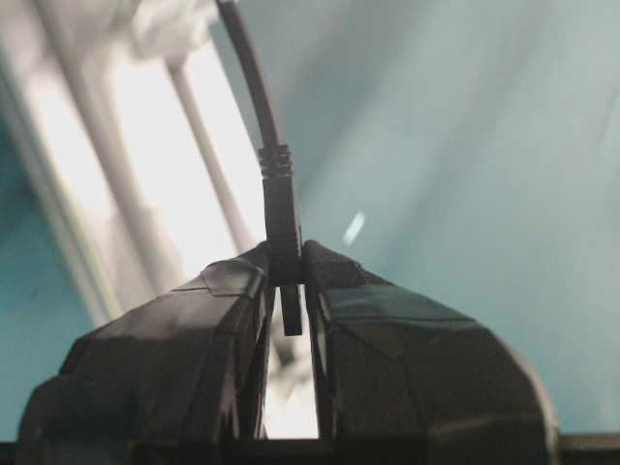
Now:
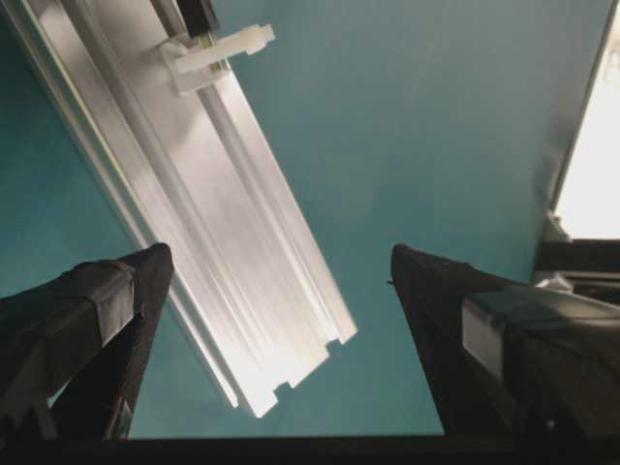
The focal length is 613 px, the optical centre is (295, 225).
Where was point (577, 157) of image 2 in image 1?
out of view
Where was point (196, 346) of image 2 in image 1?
out of view
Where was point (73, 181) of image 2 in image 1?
out of view
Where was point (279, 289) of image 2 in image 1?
out of view
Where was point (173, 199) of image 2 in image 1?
out of view
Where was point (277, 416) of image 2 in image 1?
out of view
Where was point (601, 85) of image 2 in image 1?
out of view
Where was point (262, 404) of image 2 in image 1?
out of view
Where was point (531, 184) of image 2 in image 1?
out of view
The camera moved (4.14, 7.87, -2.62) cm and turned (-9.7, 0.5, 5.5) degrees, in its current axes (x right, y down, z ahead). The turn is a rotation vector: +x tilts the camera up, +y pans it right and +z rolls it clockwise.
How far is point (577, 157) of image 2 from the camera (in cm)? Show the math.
Match in image 1: out of view, so can't triangulate
Estimated depth: about 40.9 cm
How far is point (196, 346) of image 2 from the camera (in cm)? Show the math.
Match in image 1: out of view, so can't triangulate
Estimated depth: about 24.3 cm
